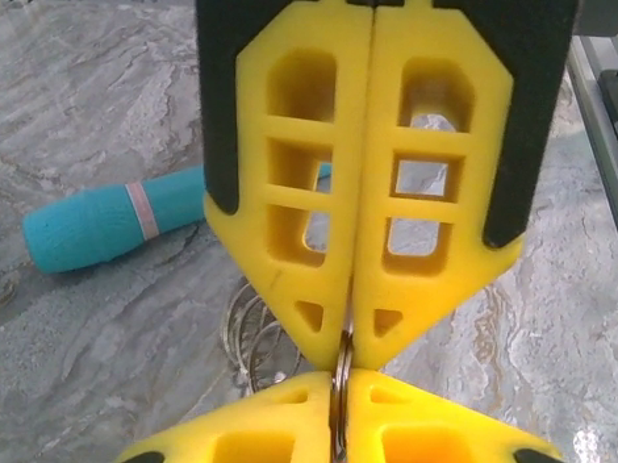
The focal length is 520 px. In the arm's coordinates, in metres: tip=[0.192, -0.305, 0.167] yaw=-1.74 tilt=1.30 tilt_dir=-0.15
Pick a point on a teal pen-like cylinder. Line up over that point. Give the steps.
Teal pen-like cylinder: at (113, 225)
Spot straight below the gripper: (335, 400)
Offset right in the image ≈ -0.136 m
Offset up in the image ≈ 0.171 m
Image right, in the arm's axes = (cos(yaw), sin(yaw)) = (cos(-1.74), sin(-1.74)) = (-0.168, -0.986)
Image up, in the arm's axes = (-sin(yaw), cos(yaw)) = (0.986, -0.168)
Move = offset right × image right + offset up × image up = -0.136 × (-0.168, -0.986) + 0.171 × (0.986, -0.168) = (0.191, 0.105) m
Goal = tip + move = (0.192, -0.305) + (0.191, 0.105) = (0.383, -0.200) m
Distance to move = √(0.191² + 0.105²) = 0.218 m
Lined up before moving (within 0.02 m)? 0.218 ≥ 0.02, so no
